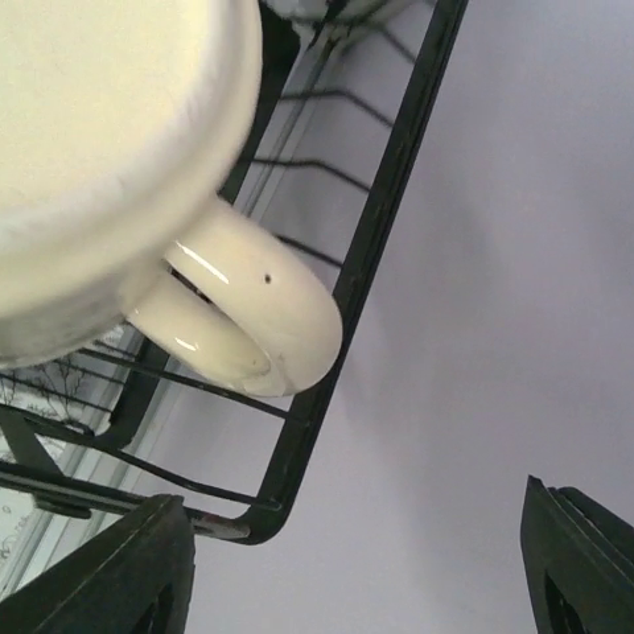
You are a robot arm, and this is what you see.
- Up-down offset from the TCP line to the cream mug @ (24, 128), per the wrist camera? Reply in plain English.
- Around 6.2 centimeters up, I think.
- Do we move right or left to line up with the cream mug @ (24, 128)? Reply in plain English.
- For the cream mug @ (24, 128), it's left.
